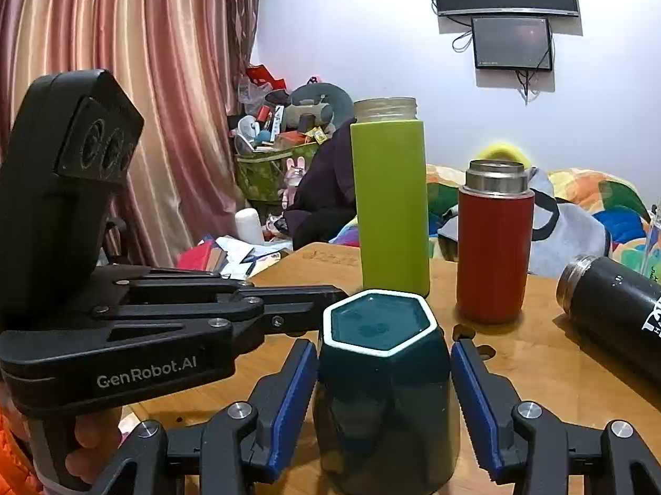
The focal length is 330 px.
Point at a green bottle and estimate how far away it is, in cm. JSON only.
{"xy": [388, 147], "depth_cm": 24.0}
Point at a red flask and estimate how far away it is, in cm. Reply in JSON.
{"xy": [497, 197], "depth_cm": 21.5}
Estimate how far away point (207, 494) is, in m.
0.047
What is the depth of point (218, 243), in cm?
89.3
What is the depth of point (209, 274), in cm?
15.9
